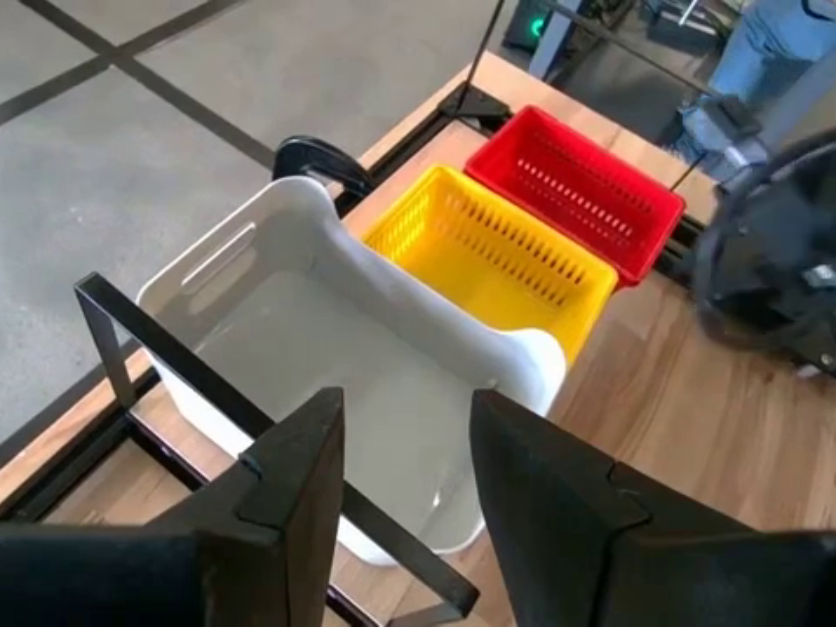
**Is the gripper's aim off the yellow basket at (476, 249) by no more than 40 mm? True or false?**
false

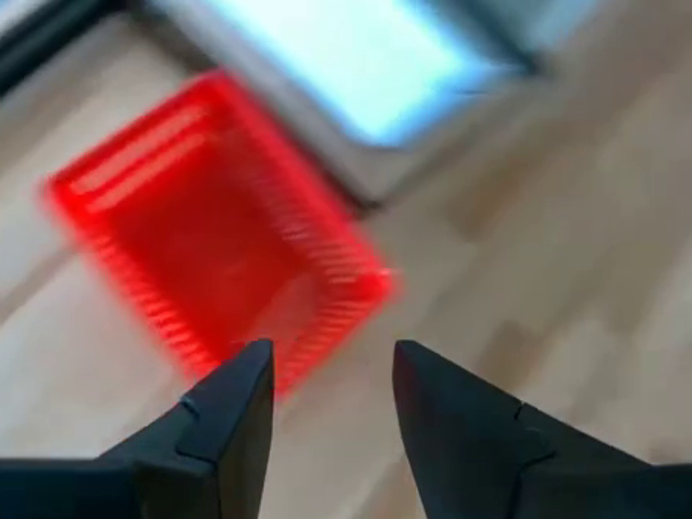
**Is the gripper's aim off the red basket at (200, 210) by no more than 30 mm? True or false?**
false

